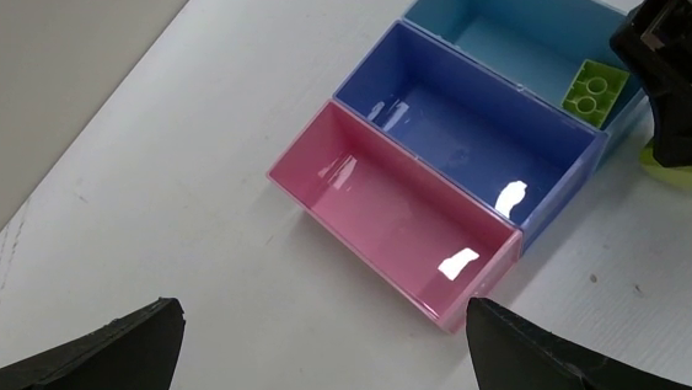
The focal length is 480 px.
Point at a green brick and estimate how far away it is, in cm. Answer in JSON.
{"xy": [596, 89], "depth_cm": 34.1}
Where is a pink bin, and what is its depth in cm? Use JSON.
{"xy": [422, 231], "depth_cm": 37.2}
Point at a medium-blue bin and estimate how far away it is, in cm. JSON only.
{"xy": [514, 150], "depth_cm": 36.3}
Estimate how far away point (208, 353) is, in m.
0.409
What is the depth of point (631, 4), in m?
0.363
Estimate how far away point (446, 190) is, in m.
0.314
